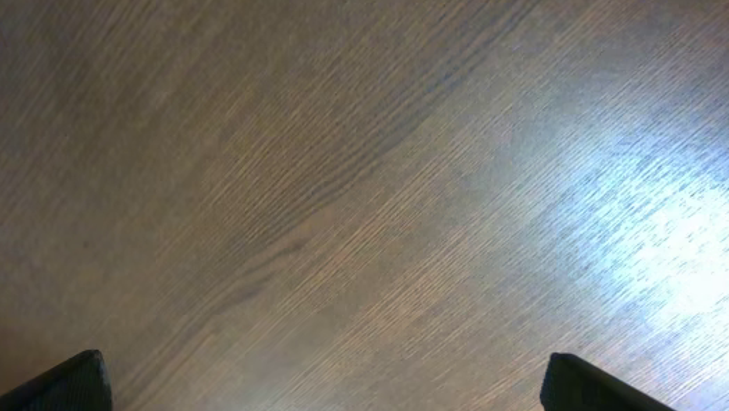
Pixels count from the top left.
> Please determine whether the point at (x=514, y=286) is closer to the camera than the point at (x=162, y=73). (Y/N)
N
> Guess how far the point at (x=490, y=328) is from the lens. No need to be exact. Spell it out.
thirty-four centimetres
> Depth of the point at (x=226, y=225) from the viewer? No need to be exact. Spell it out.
thirty-one centimetres
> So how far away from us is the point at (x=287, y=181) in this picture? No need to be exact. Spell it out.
thirty centimetres
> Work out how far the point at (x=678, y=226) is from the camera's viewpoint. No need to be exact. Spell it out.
thirty-one centimetres
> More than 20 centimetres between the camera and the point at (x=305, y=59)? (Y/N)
Y
